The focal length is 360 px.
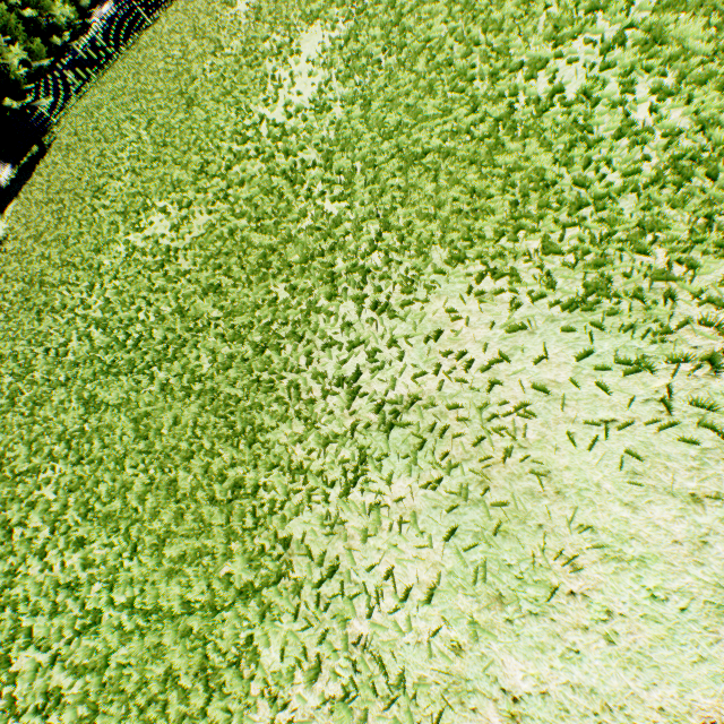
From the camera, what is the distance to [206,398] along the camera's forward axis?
360 cm

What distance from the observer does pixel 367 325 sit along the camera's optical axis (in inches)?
121

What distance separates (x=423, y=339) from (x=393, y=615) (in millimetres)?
1754

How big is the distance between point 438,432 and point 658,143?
8.07ft

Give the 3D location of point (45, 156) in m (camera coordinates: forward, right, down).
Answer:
(15.89, -13.88, -9.01)

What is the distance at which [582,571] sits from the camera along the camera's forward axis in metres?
1.77

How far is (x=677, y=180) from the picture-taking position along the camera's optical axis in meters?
2.29

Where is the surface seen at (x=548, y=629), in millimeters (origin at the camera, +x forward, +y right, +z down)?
(1739, 894, 1285)

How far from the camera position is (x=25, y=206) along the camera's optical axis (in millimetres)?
13359

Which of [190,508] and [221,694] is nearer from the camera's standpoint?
[221,694]

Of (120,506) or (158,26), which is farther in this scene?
(158,26)

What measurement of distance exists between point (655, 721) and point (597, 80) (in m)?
4.15

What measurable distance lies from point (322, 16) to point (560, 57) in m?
5.58

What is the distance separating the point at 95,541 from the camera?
3572mm

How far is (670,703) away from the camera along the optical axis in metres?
1.47

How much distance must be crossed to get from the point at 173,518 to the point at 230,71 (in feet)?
30.3

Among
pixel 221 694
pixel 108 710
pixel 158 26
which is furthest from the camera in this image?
pixel 158 26

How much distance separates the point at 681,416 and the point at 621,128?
2174 millimetres

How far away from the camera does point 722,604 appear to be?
152 centimetres

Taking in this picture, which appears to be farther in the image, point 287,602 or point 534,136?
point 534,136

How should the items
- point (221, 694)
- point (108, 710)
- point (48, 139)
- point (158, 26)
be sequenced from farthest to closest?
point (48, 139) → point (158, 26) → point (108, 710) → point (221, 694)

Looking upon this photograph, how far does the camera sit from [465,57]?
12.9 ft

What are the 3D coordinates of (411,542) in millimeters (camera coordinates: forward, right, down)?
(2193, 298, 1093)
